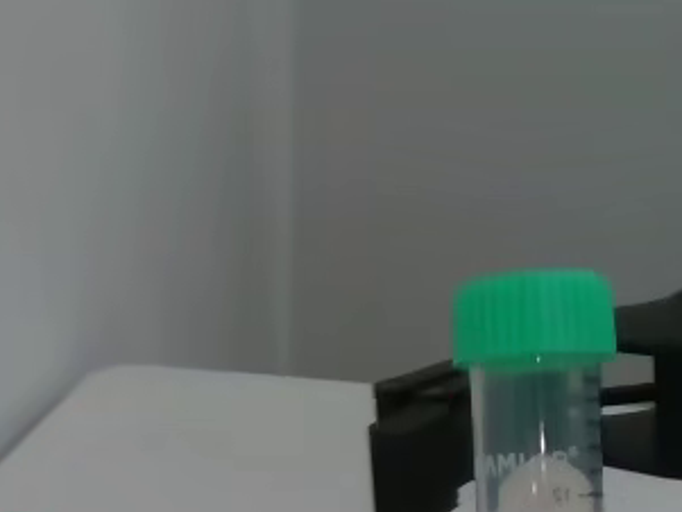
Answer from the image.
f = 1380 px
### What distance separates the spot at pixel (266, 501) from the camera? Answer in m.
approximately 0.676 metres

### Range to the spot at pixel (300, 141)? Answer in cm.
approximately 116.8 centimetres

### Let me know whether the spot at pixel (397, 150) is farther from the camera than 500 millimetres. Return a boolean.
true

